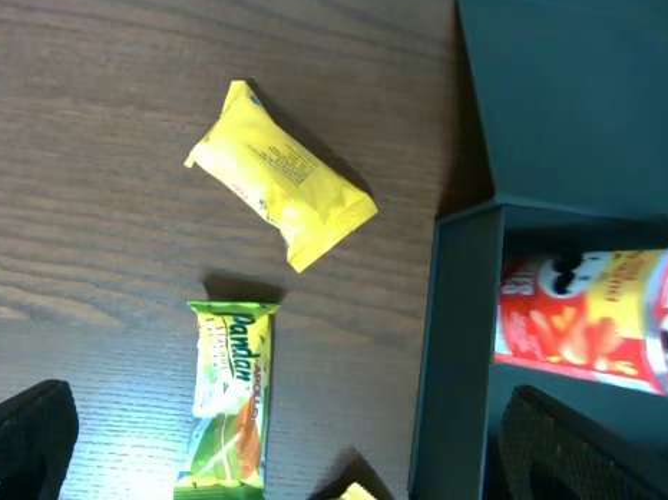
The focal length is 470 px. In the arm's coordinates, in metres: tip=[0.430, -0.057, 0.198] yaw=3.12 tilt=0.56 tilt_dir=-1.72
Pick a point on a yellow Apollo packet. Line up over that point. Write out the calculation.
Yellow Apollo packet: pixel (303, 198)
Spot straight below the gripper: (259, 330)
Gap right in the picture ≈ 0.024 m
Gap up in the picture ≈ 0.078 m
Picture right, in the arm's axes = (cos(yaw), sin(yaw)) = (cos(3.12), sin(3.12)) = (-1.000, 0.022)
Picture up, in the arm's axes = (-sin(yaw), cos(yaw)) = (-0.022, -1.000)
Move = gap right × picture right + gap up × picture up = 0.024 × (-1.000, 0.022) + 0.078 × (-0.022, -1.000) = (-0.026, -0.077) m
Target = tip + move = (0.430, -0.057) + (-0.026, -0.077) = (0.404, -0.134) m
Distance to move = √((-0.026)² + (-0.077)²) = 0.081 m
Lined up before moving (within 0.02 m)? 0.081 ≥ 0.02, so no
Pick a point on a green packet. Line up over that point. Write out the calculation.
Green packet: pixel (222, 469)
Spot straight below the gripper: (259, 330)
Gap right in the picture ≈ -0.020 m
Gap up in the picture ≈ -0.080 m
Picture right, in the arm's axes = (cos(yaw), sin(yaw)) = (cos(3.12), sin(3.12)) = (-1.000, 0.022)
Picture up, in the arm's axes = (-sin(yaw), cos(yaw)) = (-0.022, -1.000)
Move = gap right × picture right + gap up × picture up = -0.020 × (-1.000, 0.022) + (-0.080) × (-0.022, -1.000) = (0.022, 0.080) m
Target = tip + move = (0.430, -0.057) + (0.022, 0.080) = (0.452, 0.023) m
Distance to move = √(0.022² + 0.080²) = 0.083 m
Lined up before moving (within 0.02 m)? 0.083 ≥ 0.02, so no
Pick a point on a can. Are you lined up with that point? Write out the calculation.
Can: pixel (602, 313)
Spot straight below the gripper: (259, 330)
Gap right in the picture ≈ 0.155 m
Gap up in the picture ≈ 0.014 m
Picture right, in the arm's axes = (cos(yaw), sin(yaw)) = (cos(3.12), sin(3.12)) = (-1.000, 0.022)
Picture up, in the arm's axes = (-sin(yaw), cos(yaw)) = (-0.022, -1.000)
Move = gap right × picture right + gap up × picture up = 0.155 × (-1.000, 0.022) + 0.014 × (-0.022, -1.000) = (-0.155, -0.011) m
Target = tip + move = (0.430, -0.057) + (-0.155, -0.011) = (0.275, -0.068) m
Distance to move = √((-0.155)² + (-0.011)²) = 0.155 m
Lined up (within 0.02 m)? 0.155 ≥ 0.02, so no
